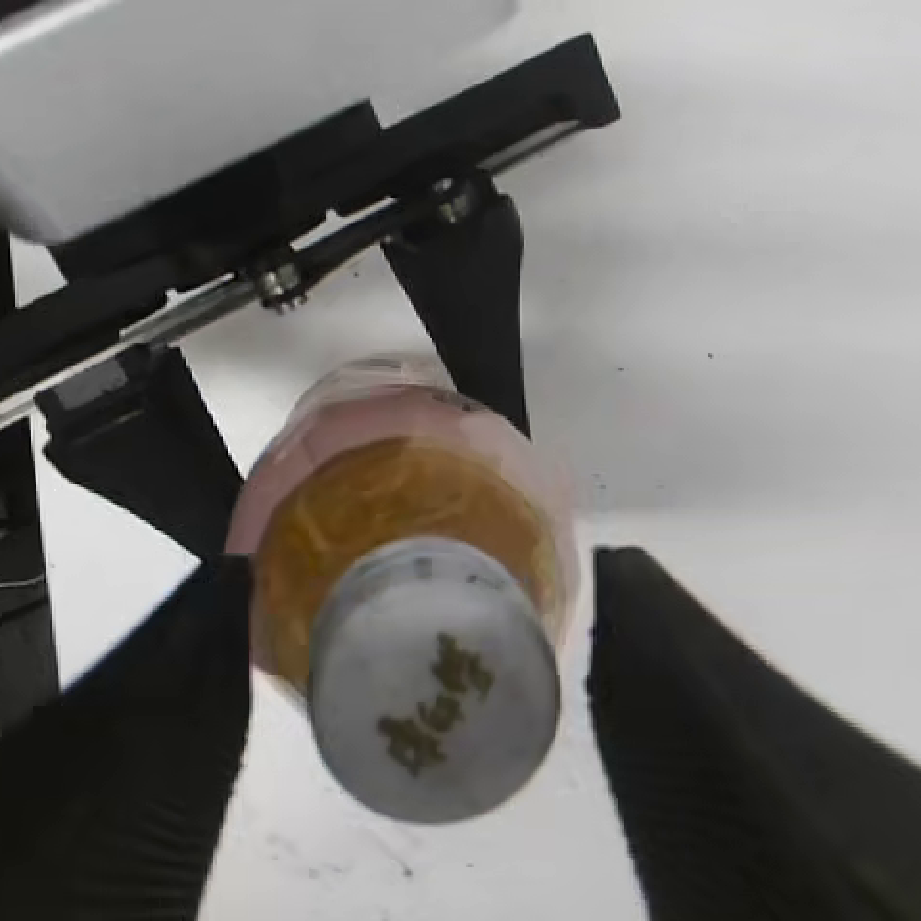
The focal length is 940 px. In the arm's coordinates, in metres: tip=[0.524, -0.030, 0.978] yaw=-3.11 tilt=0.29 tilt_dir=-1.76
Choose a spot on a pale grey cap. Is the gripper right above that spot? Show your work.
Pale grey cap: at (432, 682)
Going straight down, the gripper lands at: (427, 622)
Gap right in the image ≈ -0.001 m
Gap up in the image ≈ -0.002 m
Image right, in the arm's axes = (cos(yaw), sin(yaw)) = (cos(-3.11), sin(-3.11)) = (-1.000, -0.032)
Image up, in the arm's axes = (-sin(yaw), cos(yaw)) = (0.032, -1.000)
Move = gap right · image right + gap up · image up = -0.001 · (-1.000, -0.032) + (-0.002) · (0.032, -1.000) = (0.001, 0.002) m
Target = tip + move = (0.524, -0.030) + (0.001, 0.002) = (0.525, -0.028) m
Length of the move = √(0.001² + 0.002²) = 0.002 m
Lined up (within 0.02 m)? 0.002 < 0.02, so yes
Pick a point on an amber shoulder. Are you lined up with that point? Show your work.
Amber shoulder: at (375, 509)
Going straight down, the gripper lands at: (427, 622)
Gap right in the image ≈ -0.006 m
Gap up in the image ≈ 0.010 m
Image right, in the arm's axes = (cos(yaw), sin(yaw)) = (cos(-3.11), sin(-3.11)) = (-1.000, -0.032)
Image up, in the arm's axes = (-sin(yaw), cos(yaw)) = (0.032, -1.000)
Move = gap right · image right + gap up · image up = -0.006 · (-1.000, -0.032) + 0.010 · (0.032, -1.000) = (0.006, -0.010) m
Target = tip + move = (0.524, -0.030) + (0.006, -0.010) = (0.530, -0.040) m
Length of the move = √(0.006² + (-0.010)²) = 0.012 m
Lined up (within 0.02 m)? 0.012 < 0.02, so yes
